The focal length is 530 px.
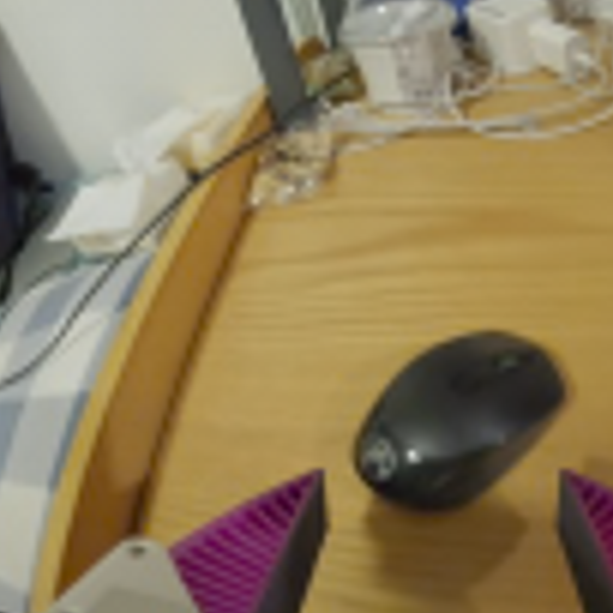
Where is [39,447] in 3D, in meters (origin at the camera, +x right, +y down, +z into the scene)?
(-0.208, 0.105, 0.347)

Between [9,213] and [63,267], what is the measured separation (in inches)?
8.65

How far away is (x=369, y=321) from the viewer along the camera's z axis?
295mm

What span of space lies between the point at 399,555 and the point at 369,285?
159 millimetres

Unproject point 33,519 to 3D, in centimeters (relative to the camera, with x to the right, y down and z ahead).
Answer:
(-20.1, 14.7, 30.5)

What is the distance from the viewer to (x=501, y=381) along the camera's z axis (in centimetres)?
21.1

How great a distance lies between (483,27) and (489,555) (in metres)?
0.411

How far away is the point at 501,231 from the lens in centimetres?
30.2

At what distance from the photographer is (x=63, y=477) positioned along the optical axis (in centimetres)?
24.3

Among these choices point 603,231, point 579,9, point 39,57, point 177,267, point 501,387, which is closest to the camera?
point 501,387

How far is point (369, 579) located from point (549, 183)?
0.265 m

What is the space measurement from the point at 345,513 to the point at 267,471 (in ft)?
0.160

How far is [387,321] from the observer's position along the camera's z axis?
29.1cm

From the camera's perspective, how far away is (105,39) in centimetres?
65.4

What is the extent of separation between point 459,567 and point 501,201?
0.227 m

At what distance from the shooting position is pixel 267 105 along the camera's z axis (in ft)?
1.392

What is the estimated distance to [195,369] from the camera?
0.320 metres

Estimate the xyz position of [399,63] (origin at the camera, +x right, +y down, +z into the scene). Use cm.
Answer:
(6.4, -18.6, 36.9)

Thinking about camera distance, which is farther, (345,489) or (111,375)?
(111,375)

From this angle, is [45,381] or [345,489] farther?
[45,381]

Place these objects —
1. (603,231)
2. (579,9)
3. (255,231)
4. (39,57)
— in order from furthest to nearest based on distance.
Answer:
(39,57) → (579,9) → (255,231) → (603,231)

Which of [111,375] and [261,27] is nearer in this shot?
[111,375]

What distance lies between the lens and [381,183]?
369mm
